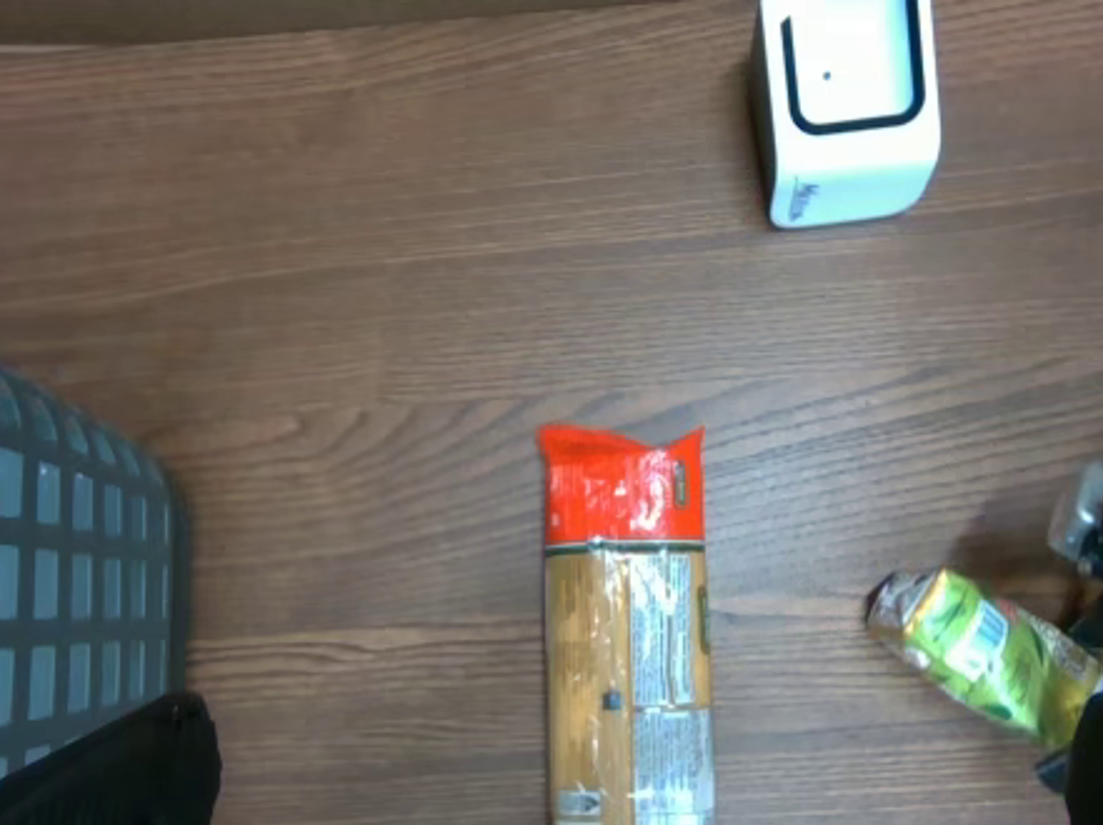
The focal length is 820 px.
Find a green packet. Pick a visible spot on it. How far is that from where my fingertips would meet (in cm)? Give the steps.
Where the fingertips would meet: pixel (623, 740), depth ≈ 9.5 cm
Green packet: pixel (1006, 663), depth ≈ 38.0 cm
Ahead = object depth − fingertip depth = 38.0 − 9.5 = 28.5 cm
Right of the fingertips ≈ 17.7 cm
Down from the fingertips ≈ 6.5 cm
Distance = √(ahead² + right² + down²) = √(28.5² + 17.7² + 6.5²) = 34.2 cm
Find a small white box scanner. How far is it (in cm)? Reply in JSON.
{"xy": [844, 51], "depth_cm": 42.5}
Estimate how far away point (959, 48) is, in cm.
51.2
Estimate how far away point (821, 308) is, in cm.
47.8
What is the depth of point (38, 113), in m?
0.511
